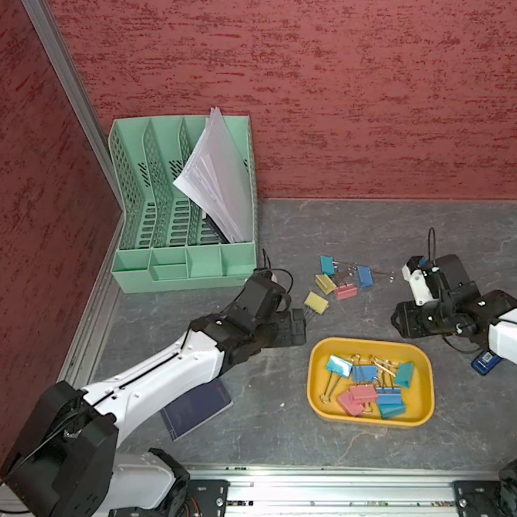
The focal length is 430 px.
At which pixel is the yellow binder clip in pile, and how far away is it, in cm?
(323, 282), 104.0 cm
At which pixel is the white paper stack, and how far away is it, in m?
(218, 177), 0.961 m
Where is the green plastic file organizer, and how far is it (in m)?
(185, 184), 0.898 m
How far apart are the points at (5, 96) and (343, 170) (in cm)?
77.3
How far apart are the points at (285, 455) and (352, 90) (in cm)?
79.5
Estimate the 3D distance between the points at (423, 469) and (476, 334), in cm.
35.5
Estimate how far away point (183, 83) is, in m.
0.985
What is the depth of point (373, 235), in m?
1.156
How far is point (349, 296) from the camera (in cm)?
102.8
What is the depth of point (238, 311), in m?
0.669
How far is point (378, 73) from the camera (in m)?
0.963
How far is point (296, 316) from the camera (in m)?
0.795
